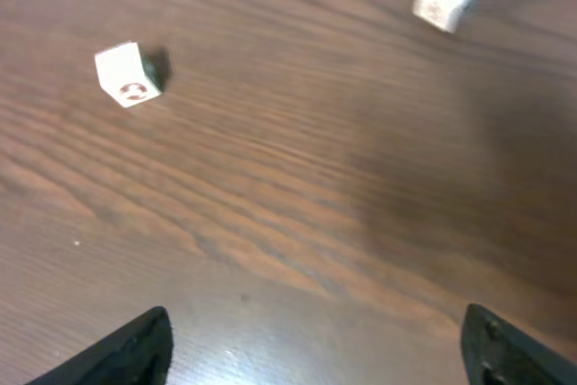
### What lateral correction lines the TCP up with the white block at x=127, y=81? Use cm.
left by 13.0 cm

### Where is the white block at x=127, y=81 vertically relative to where my hand is pointing, in the wrist camera image? Use cm.
up by 4.2 cm

### Does the TCP fall short of the white block at x=127, y=81 after 30 cm along its heading? Answer yes or no.
no

